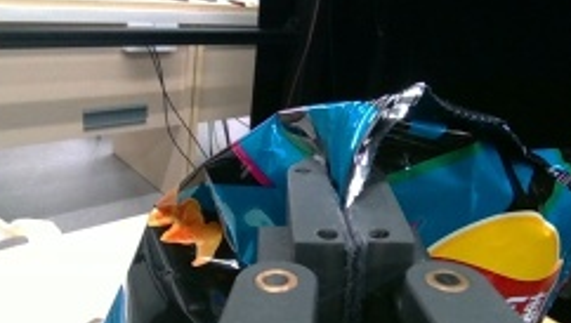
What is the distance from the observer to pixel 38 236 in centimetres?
40.5

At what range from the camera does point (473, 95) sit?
1.341 m

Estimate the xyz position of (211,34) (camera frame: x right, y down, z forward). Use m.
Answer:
(-0.192, -0.327, 1.320)

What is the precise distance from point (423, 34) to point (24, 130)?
3.709ft

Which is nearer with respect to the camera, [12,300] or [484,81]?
[12,300]

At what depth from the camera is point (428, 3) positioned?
1.368m

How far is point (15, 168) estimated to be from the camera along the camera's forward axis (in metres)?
1.916

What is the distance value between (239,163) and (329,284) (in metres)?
0.073

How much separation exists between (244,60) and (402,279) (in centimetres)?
175.9

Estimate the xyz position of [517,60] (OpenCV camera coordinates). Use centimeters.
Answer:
(55.6, -24.3, 123.7)

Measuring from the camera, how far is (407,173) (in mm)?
125

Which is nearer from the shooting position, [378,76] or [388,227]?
[388,227]

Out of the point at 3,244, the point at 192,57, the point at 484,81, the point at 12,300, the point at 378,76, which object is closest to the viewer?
the point at 12,300

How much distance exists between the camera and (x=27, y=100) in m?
1.380

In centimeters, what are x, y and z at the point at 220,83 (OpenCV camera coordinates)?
(-22.4, -26.8, 176.7)

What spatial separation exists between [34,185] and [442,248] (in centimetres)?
193.5

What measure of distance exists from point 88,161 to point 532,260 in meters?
2.107

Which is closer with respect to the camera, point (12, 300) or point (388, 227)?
point (388, 227)

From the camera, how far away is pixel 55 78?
1.405 metres

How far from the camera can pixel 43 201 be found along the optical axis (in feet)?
5.648

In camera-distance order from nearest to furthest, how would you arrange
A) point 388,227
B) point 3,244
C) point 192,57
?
point 388,227 < point 3,244 < point 192,57

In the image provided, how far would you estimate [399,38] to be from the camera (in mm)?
1456
